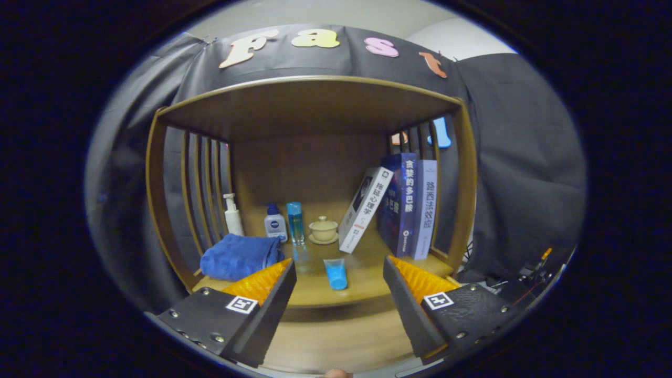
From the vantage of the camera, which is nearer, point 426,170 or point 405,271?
point 405,271

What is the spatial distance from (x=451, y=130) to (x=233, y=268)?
104.2 cm

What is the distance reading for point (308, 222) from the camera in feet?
1.77

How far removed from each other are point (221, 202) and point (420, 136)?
553mm

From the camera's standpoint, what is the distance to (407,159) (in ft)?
1.10

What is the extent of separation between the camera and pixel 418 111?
0.29 metres

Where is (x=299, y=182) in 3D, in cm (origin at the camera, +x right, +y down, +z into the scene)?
(-12.7, -4.8, 52.0)

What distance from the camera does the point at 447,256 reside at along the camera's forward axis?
0.979ft

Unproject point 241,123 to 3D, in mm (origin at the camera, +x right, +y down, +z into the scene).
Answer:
(-222, -187, 308)

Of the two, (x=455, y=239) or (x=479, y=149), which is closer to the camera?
(x=455, y=239)

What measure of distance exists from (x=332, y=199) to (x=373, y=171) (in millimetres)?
173

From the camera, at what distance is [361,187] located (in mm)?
512

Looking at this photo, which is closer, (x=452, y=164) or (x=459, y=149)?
(x=459, y=149)

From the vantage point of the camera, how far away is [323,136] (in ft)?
1.69

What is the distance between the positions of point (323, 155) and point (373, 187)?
225 millimetres

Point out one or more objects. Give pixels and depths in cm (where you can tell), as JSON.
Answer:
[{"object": "slim clear blue bottle", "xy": [295, 223]}, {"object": "folded blue towel", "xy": [239, 256], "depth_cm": 27.6}, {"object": "saucer", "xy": [332, 241], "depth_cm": 45.8}, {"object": "white book", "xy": [365, 209], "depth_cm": 38.9}, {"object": "wooden cabinet", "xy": [467, 173], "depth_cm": 24.7}, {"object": "blue cap", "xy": [272, 209], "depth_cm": 45.3}]

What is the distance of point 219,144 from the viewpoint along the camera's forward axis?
1.222 feet

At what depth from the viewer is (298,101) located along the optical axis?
0.25m
